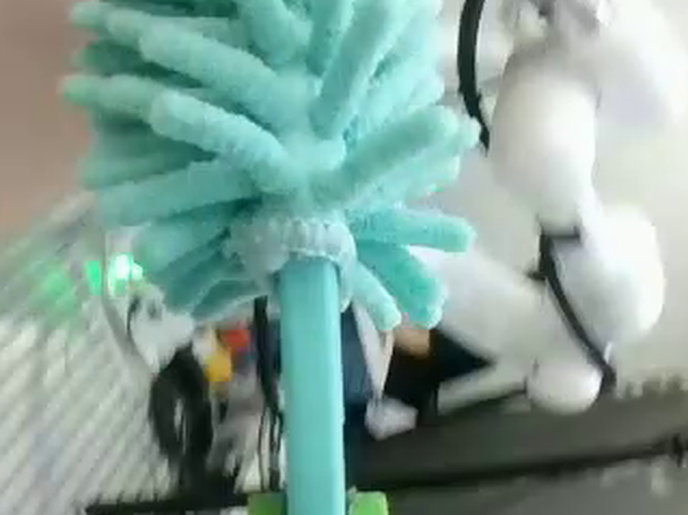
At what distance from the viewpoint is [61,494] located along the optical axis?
0.836m

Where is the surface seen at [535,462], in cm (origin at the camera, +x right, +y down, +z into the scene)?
(16.1, 16.7, 62.1)

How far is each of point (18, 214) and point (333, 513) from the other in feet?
1.975

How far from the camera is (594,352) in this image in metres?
0.919

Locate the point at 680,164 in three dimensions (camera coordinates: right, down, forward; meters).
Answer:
(1.552, -0.454, 3.390)

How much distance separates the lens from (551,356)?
3.115 ft

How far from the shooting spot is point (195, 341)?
3.715ft

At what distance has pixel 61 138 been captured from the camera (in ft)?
2.381

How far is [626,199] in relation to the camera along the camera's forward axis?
139.65 inches

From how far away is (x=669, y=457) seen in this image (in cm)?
59.3

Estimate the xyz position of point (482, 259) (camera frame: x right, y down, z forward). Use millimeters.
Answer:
(180, 1, 1012)

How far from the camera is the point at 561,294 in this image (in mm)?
835

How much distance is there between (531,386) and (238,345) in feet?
1.527

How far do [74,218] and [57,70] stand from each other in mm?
286

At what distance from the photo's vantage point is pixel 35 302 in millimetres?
868
